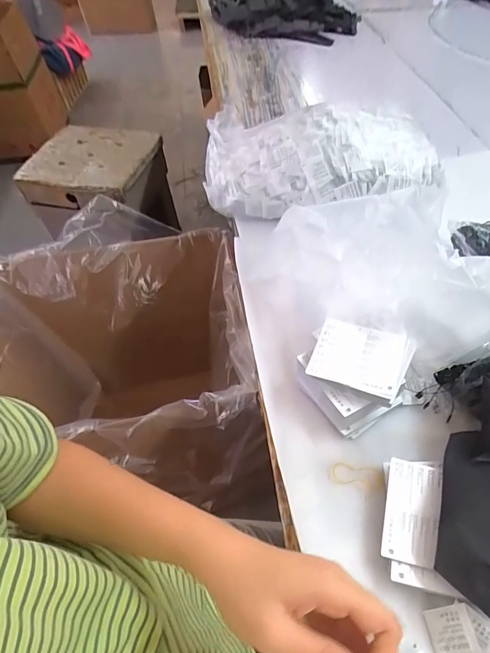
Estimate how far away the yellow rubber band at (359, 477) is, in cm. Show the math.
Opposite edges: (329, 473), (383, 480)
Actual span ≈ 6.1 cm
Apparent span = √((383 - 329)² + (480 - 473)²) = 54 px
Focal length ≈ 390 px
Depth = focal length × actual span / apparent span = 390 × 6.1 / 54 = 44.1 cm
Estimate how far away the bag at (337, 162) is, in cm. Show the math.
Opposite edges: (206, 171), (437, 152)
Actual span ≈ 43.1 cm
Apparent span = √((437 - 206)² + (171 - 152)²) = 232 px
Depth = focal length × actual span / apparent span = 390 × 43.1 / 232 = 72.5 cm
